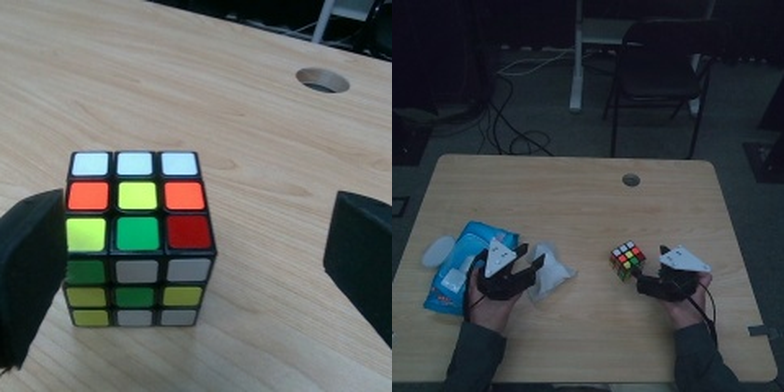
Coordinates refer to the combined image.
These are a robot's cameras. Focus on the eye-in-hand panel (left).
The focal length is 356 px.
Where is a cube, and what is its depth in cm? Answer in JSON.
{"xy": [137, 237], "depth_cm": 12.1}
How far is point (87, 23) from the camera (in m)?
0.40
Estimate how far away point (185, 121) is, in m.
0.27
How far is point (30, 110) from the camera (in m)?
0.28
